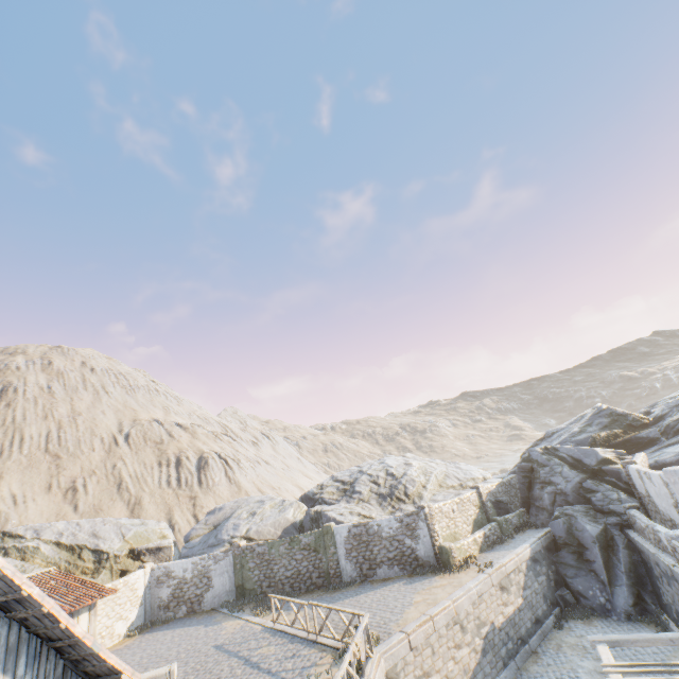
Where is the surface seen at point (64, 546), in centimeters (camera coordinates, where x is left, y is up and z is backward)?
(1814, -1367, -2238)

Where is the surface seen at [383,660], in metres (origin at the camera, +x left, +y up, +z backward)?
(-1.43, -10.43, -11.03)

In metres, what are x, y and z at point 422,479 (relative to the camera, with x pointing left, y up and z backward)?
(-7.32, -12.27, -29.86)

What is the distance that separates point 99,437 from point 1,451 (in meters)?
11.3

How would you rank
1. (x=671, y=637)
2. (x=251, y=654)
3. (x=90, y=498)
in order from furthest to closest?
(x=90, y=498) → (x=251, y=654) → (x=671, y=637)

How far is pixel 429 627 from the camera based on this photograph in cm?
1264

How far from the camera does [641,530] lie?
16.3m

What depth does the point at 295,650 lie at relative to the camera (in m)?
12.9

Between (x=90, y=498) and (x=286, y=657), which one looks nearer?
(x=286, y=657)

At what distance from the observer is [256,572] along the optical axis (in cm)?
2109

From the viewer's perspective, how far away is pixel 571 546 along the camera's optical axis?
19219 millimetres

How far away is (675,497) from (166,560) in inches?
1120

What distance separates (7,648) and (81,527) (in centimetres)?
2440

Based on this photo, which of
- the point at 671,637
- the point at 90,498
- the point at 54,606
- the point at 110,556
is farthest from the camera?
the point at 90,498

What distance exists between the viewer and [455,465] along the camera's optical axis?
35000 mm

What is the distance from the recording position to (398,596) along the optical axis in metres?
15.9

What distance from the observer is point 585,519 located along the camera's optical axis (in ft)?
63.2

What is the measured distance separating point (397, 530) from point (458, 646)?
6.68 metres

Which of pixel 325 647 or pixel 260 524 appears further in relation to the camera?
pixel 260 524

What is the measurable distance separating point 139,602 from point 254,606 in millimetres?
7596

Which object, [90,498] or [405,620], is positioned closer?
[405,620]

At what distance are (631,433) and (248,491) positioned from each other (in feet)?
148

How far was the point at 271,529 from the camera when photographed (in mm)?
24266
